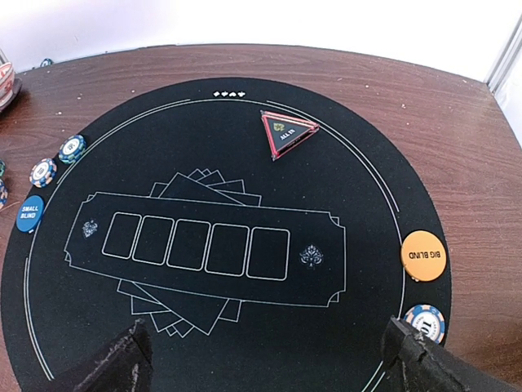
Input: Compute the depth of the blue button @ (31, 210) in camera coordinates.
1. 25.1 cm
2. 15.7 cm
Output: 1
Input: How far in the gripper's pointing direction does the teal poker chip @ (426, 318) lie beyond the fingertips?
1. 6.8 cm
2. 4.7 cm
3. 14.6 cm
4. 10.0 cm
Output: 1
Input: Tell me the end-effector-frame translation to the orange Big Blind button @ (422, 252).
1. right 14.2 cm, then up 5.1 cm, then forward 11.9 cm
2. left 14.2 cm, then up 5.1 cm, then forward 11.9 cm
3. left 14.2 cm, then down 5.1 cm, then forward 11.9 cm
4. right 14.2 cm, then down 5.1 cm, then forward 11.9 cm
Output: 4
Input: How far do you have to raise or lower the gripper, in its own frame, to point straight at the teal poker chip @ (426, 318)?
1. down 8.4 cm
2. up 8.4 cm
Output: 1
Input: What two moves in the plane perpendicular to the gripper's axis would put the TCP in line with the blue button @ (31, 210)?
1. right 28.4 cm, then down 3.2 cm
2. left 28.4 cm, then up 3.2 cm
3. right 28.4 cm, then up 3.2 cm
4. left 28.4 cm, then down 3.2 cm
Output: 4
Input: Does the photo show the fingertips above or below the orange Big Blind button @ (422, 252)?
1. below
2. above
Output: 1
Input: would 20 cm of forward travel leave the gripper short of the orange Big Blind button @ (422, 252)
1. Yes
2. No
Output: 2
